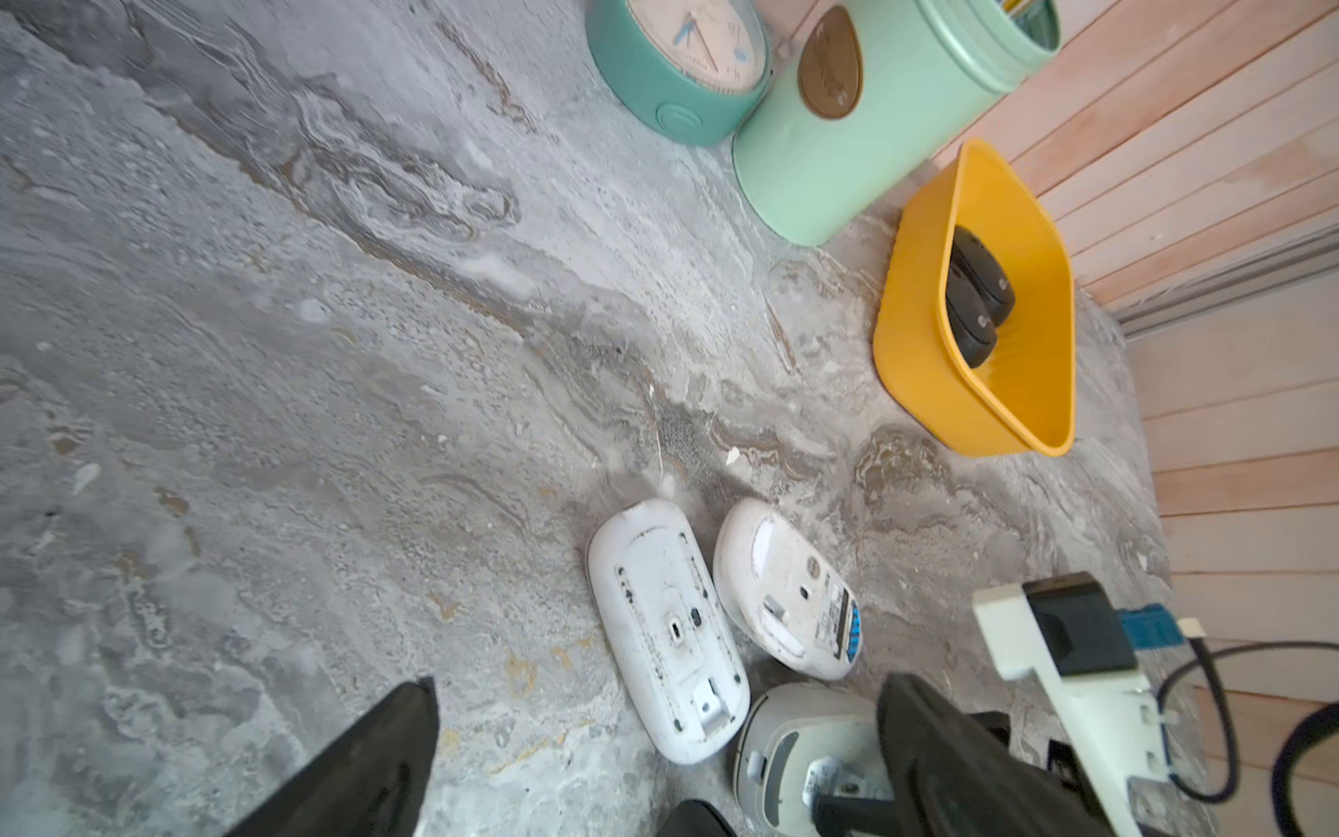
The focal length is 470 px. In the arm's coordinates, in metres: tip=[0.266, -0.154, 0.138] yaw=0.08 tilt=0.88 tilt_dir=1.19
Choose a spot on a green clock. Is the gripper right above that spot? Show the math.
Green clock: pixel (681, 56)
Going straight down, the gripper lands at: (520, 634)
Offset right in the picture ≈ 0.061 m
Offset up in the picture ≈ 0.299 m
Picture right, in the arm's axes = (cos(yaw), sin(yaw)) = (cos(0.08), sin(0.08)) = (0.997, 0.080)
Picture up, in the arm's axes = (-sin(yaw), cos(yaw)) = (-0.080, 0.997)
Move = offset right × picture right + offset up × picture up = 0.061 × (0.997, 0.080) + 0.299 × (-0.080, 0.997) = (0.037, 0.303) m
Goal = tip + move = (0.266, -0.154) + (0.037, 0.303) = (0.303, 0.149) m
Distance to move = √(0.037² + 0.303²) = 0.305 m
Lined up (within 0.02 m)? 0.305 ≥ 0.02, so no
